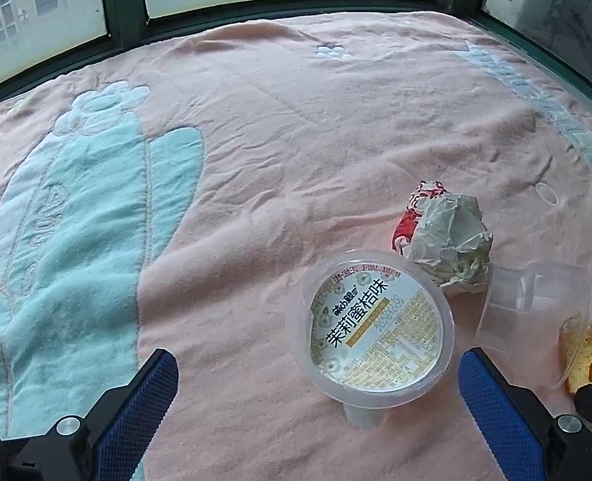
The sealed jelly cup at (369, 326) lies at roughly 0.140 meters from the camera.
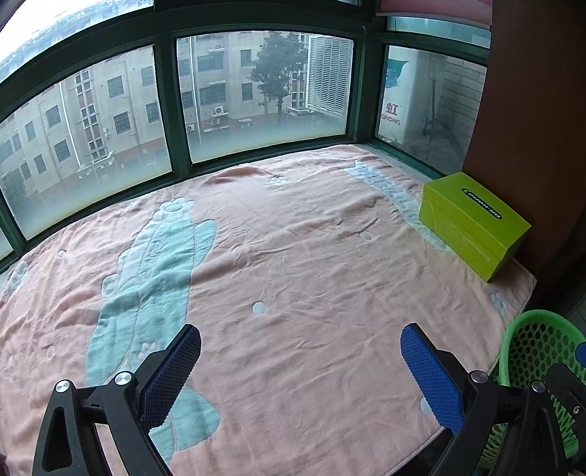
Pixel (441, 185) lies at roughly 0.419 meters from the camera.
